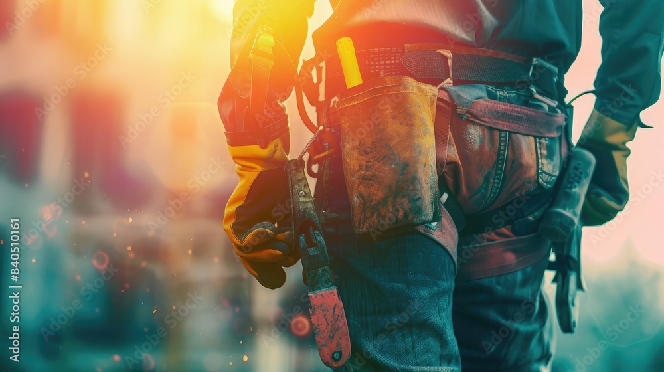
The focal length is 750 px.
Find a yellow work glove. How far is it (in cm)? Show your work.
Location: (607, 167)
Edge pixels: (603, 223), (609, 118)
Span in the image = sqrt((609 - 603)^2 + (223 - 118)^2) = 105 px
Actual span: about 18.5 cm
Distance = focal length * actual span / span in the image = 750 * 18.5 / 105 = 132.1 cm
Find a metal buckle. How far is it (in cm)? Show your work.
Location: (541, 74)
Edge pixels: (540, 58), (545, 103)
Span in the image = sqrt((545 - 540)^2 + (103 - 58)^2) = 45 px
Actual span: about 7.3 cm
Distance = focal length * actual span / span in the image = 750 * 7.3 / 45 = 121.7 cm
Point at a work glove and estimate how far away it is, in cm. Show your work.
Location: (261, 212)
Edge pixels: (257, 145), (266, 287)
Span in the image = sqrt((266 - 257)^2 + (287 - 145)^2) = 142 px
Actual span: about 23.3 cm
Distance = focal length * actual span / span in the image = 750 * 23.3 / 142 = 123.1 cm
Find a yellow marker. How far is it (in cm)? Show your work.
Location: (348, 62)
Edge pixels: (342, 37), (354, 86)
Span in the image = sqrt((354 - 342)^2 + (86 - 37)^2) = 50 px
Actual span: about 7.2 cm
Distance = focal length * actual span / span in the image = 750 * 7.2 / 50 = 108.0 cm
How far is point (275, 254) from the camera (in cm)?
116.7
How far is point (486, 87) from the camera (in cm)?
111.2
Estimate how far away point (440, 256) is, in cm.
104.3
